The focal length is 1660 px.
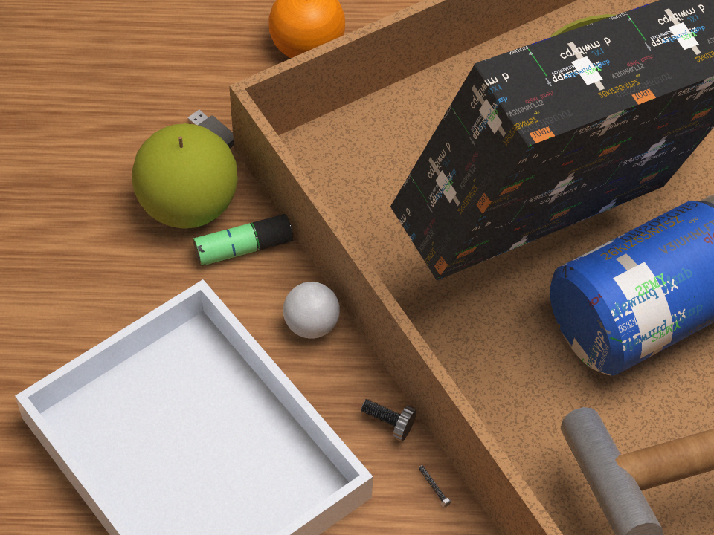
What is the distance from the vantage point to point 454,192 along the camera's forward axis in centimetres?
103.9

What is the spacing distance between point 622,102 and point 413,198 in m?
0.161

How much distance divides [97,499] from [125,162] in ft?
0.976

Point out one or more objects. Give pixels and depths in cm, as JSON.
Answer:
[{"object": "battery", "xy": [243, 239], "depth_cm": 119.7}, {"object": "box", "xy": [561, 133], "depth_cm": 96.8}]

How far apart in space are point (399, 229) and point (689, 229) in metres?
0.217

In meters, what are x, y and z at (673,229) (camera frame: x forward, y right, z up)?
(1.128, 0.215, 0.026)

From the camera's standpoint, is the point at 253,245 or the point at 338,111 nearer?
the point at 253,245

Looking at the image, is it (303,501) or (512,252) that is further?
(512,252)

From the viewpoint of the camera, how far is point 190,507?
1.098 meters

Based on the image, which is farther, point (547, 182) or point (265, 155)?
point (265, 155)

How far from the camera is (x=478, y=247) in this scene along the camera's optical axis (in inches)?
42.44

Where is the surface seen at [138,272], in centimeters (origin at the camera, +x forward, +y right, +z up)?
(120.3, -15.8, -0.4)

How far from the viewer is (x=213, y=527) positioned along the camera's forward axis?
3.576ft

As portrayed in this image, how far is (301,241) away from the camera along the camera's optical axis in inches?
47.76

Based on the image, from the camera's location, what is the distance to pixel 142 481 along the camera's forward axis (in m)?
1.108

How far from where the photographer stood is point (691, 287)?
111.3cm

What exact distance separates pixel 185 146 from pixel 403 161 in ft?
0.580

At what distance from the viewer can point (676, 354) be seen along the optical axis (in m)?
1.169
